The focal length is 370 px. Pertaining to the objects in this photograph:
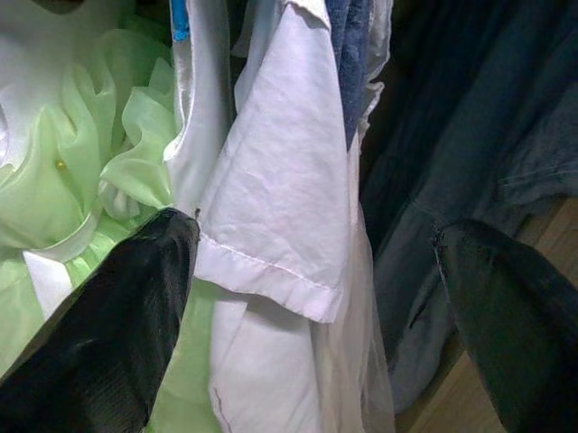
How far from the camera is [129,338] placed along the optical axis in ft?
0.21

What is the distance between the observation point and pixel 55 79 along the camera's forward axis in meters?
0.22

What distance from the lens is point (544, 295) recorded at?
0.211 feet

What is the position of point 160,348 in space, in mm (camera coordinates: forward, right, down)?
(77, -27, 28)

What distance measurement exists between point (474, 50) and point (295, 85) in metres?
0.29

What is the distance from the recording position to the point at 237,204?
0.15 m

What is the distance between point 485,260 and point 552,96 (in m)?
0.28

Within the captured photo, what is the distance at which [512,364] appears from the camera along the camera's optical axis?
7.1cm

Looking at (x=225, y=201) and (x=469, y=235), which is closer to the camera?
(x=469, y=235)

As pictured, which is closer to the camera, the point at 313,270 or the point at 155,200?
the point at 313,270

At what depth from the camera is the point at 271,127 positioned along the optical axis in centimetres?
14.5

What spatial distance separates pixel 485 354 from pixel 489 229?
0.093ft

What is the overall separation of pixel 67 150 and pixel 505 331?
9.44 inches

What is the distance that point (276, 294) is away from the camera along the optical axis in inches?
6.92

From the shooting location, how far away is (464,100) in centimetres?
35.5

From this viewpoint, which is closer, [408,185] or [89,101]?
[89,101]

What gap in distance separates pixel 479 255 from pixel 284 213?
89mm

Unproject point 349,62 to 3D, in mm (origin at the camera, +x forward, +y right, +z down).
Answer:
(143, 23, -59)

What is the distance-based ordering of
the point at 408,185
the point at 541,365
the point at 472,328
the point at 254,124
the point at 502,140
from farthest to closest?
the point at 408,185 → the point at 502,140 → the point at 254,124 → the point at 472,328 → the point at 541,365

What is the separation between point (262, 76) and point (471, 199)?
0.29 m

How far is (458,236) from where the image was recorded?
0.09 metres

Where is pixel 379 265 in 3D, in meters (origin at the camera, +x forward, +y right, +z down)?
(0.445, 0.108, 0.063)

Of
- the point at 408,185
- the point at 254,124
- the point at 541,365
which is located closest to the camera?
the point at 541,365
